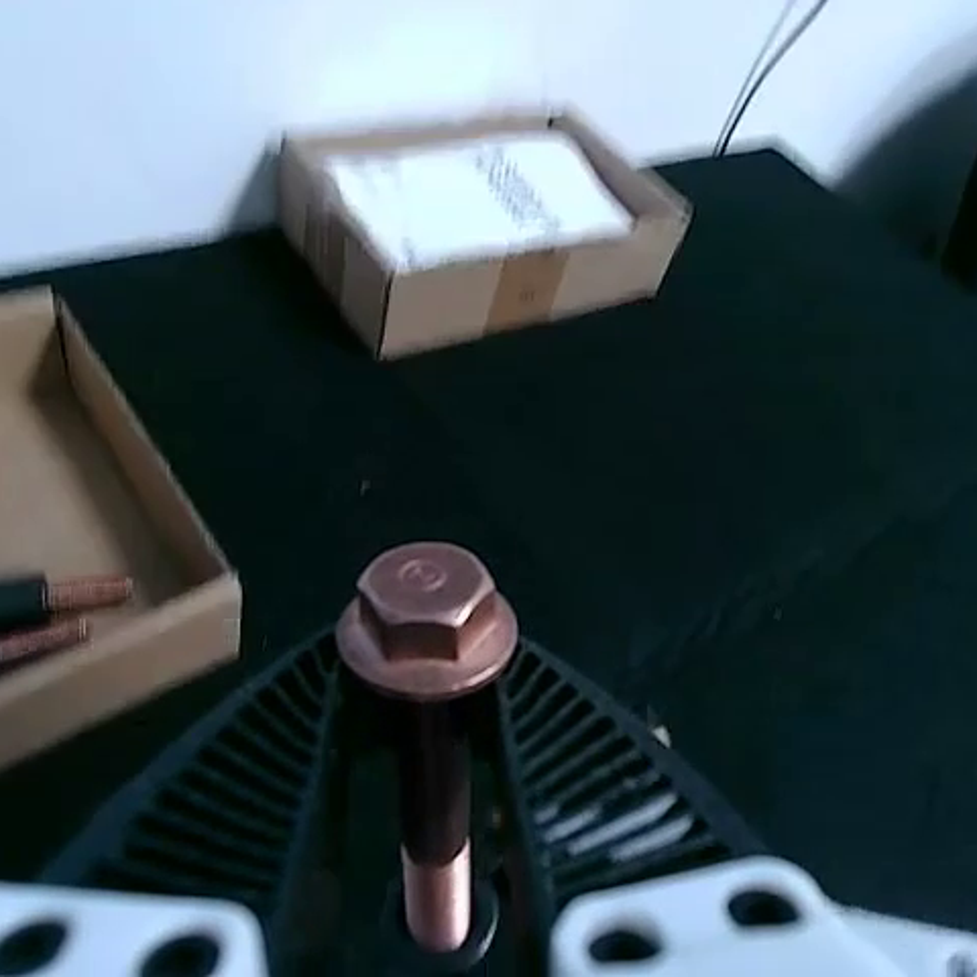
1. Using the camera axes x right, y down, z forward, what are the x, y, z coordinates of the copper hex-head bolt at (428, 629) in cm?
(-0.8, 1.7, 10.2)
